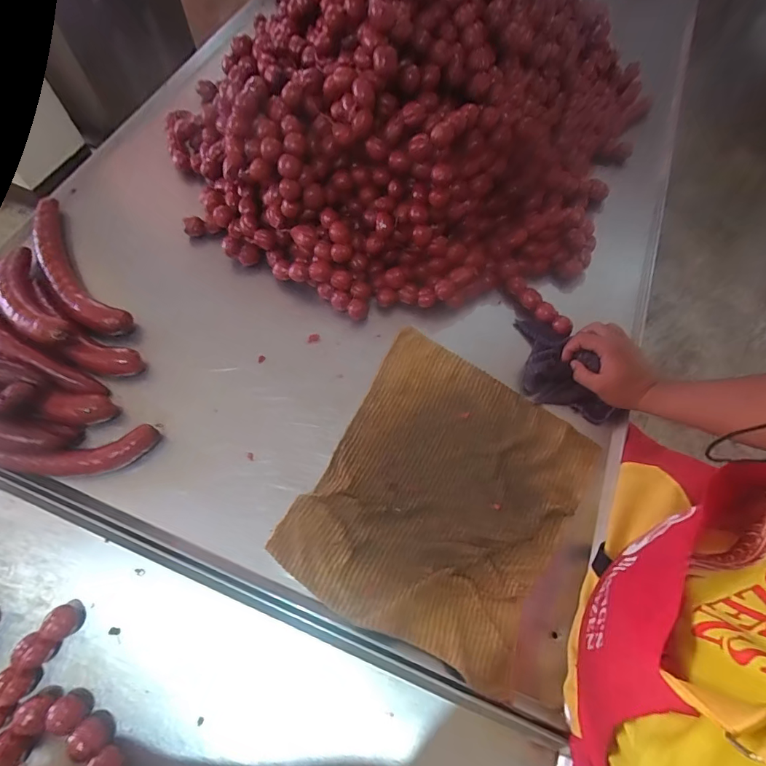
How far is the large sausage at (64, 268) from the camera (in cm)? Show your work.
Edge pixels: (37, 205), (122, 335)
Actual size ~ 27.4 cm
Apparent size = sqrt((122 - 37)**2 + (335 - 205)**2) = 155 px
Focal length ~ 420 px
Distance = focal length * actual size / apparent size = 420 * 27.4 / 155 = 74.2 cm
